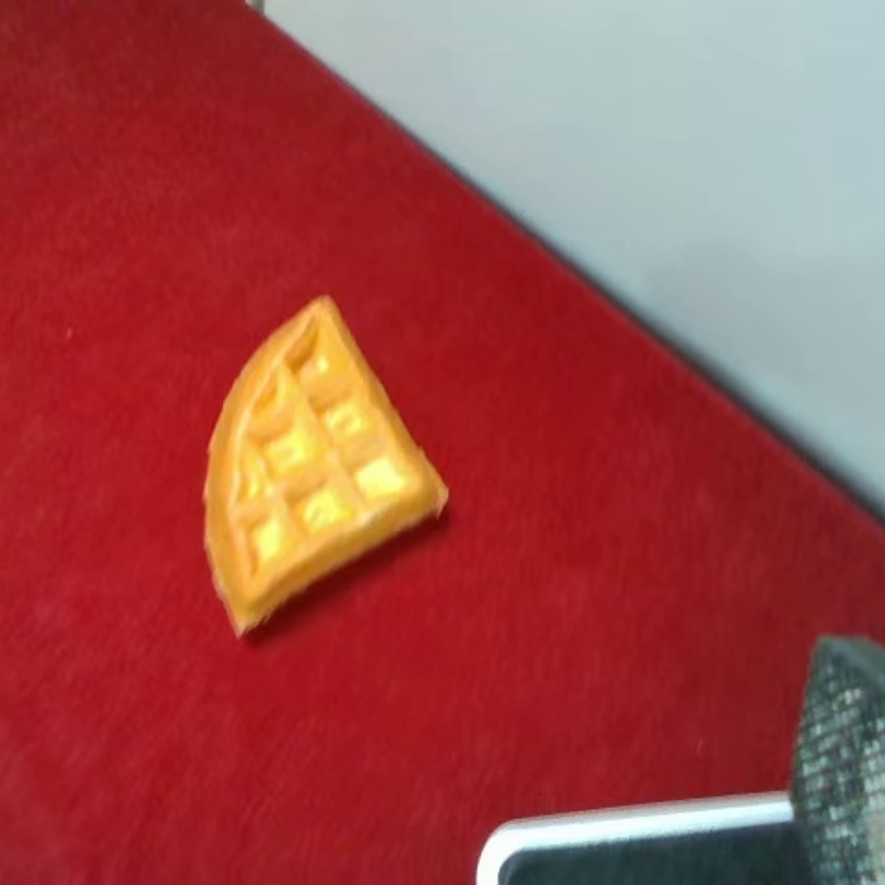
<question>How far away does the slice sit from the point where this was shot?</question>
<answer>36.6 centimetres</answer>
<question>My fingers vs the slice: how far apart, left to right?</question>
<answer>left by 0.7 centimetres</answer>
